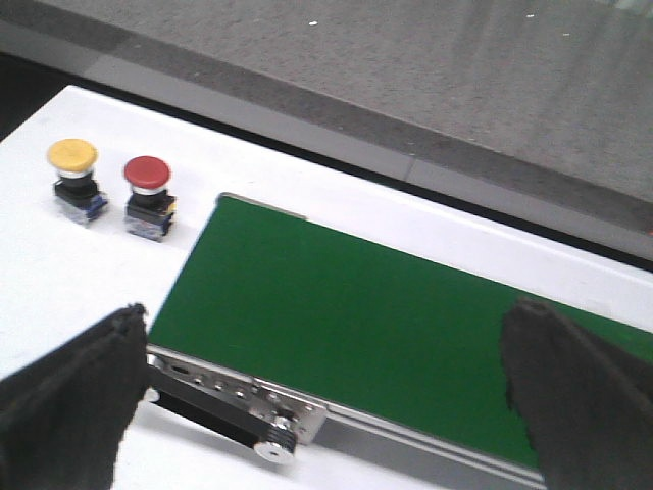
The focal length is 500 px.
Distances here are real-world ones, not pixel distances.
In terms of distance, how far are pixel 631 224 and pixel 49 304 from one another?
0.581 meters

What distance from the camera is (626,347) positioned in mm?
411

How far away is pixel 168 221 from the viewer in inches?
18.45

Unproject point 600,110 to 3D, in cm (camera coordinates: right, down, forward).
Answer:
(35.0, -14.3, 64.6)

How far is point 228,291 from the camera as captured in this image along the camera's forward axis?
0.370 m

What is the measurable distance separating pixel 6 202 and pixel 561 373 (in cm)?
51.3

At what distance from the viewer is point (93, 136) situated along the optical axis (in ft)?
1.804

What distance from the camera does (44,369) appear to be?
71mm

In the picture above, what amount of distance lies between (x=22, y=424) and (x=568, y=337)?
7.9 centimetres

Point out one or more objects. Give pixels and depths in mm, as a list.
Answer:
- white table (61, 276): 429 mm

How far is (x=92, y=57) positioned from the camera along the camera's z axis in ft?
1.883

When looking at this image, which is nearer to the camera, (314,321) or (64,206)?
(314,321)

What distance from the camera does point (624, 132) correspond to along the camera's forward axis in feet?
2.037

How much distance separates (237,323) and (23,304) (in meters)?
0.186

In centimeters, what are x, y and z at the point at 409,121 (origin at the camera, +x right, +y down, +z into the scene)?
(8.7, -10.7, 53.1)

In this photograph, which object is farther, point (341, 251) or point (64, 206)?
point (64, 206)

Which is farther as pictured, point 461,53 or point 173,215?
point 461,53

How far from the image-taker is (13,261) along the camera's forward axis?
42.8 cm
